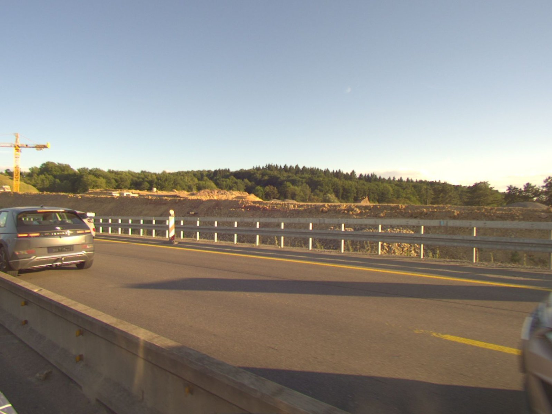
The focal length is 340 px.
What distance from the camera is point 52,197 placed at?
175 feet

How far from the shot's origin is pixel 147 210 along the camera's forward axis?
33.1m

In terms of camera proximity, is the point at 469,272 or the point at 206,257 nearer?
the point at 469,272

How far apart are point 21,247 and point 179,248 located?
726 centimetres

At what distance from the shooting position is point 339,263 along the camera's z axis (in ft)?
31.2

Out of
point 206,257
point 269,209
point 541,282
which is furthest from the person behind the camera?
point 269,209

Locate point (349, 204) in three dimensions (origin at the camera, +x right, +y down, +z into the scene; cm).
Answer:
(510, -18, 2455)

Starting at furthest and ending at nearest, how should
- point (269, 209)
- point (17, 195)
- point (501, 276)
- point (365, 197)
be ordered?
1. point (17, 195)
2. point (365, 197)
3. point (269, 209)
4. point (501, 276)

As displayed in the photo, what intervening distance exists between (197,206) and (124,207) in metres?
11.7

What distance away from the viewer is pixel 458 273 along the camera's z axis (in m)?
7.86

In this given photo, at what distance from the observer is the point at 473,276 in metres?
7.64

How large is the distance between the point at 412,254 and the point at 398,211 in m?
6.66

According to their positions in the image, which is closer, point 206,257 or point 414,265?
point 414,265

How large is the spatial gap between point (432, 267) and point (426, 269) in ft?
1.93

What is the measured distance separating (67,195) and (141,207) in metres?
25.2

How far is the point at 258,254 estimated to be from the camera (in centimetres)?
1166

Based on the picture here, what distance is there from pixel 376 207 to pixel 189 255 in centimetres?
1301

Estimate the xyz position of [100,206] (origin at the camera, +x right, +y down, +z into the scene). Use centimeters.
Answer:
(-2122, -4, 3999)

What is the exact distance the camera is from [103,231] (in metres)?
7.31

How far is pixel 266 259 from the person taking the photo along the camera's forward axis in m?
10.2

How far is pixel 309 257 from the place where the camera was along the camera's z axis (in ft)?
35.4

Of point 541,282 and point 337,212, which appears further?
point 337,212

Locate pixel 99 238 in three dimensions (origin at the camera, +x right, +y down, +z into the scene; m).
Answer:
(-3.84, 0.66, 7.19)
